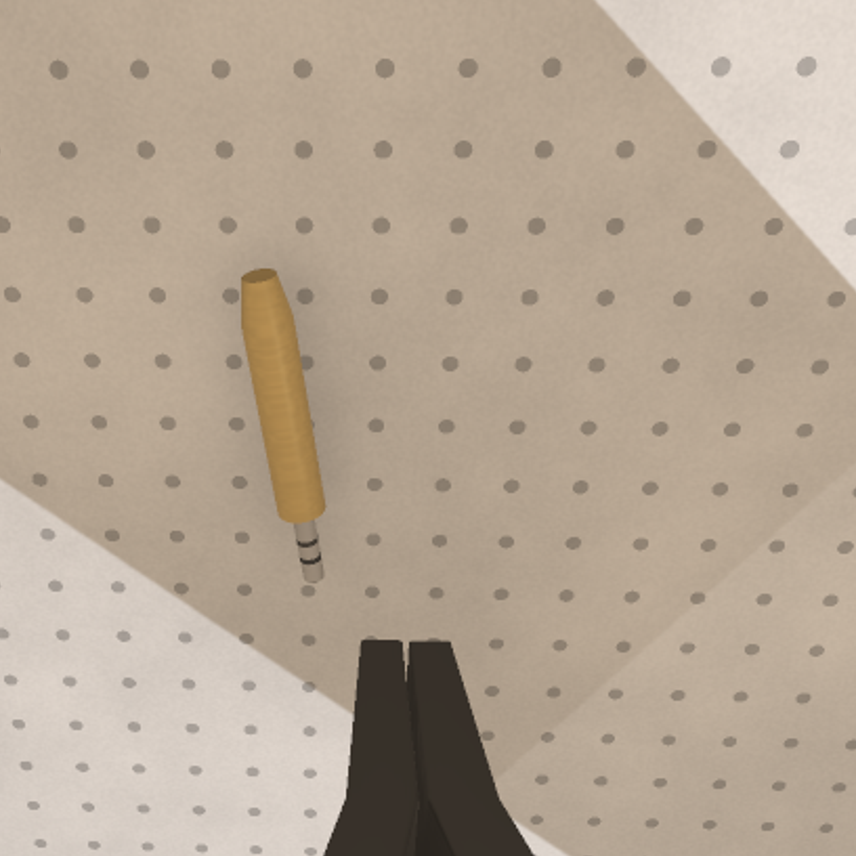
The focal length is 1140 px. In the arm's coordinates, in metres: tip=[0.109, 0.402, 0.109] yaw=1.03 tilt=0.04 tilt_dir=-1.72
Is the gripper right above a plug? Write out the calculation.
Plug: pixel (284, 412)
Going straight down, the gripper lands at: (386, 396)
Gap right in the picture ≈ -0.015 m
Gap up in the picture ≈ 0.002 m
Picture right, in the arm's axes = (cos(yaw), sin(yaw)) = (cos(1.03), sin(1.03)) = (0.515, 0.857)
Picture up, in the arm's axes = (-sin(yaw), cos(yaw)) = (-0.857, 0.515)
Move = gap right * picture right + gap up * picture up = -0.015 * (0.515, 0.857) + 0.002 * (-0.857, 0.515) = (-0.009, -0.012) m
New position = tip + move = (0.109, 0.402) + (-0.009, -0.012) = (0.100, 0.390) m
Distance to move = sqrt((-0.009)^2 + (-0.012)^2) = 0.015 m
Lined up (within 0.02 m)? 0.015 < 0.02, so yes
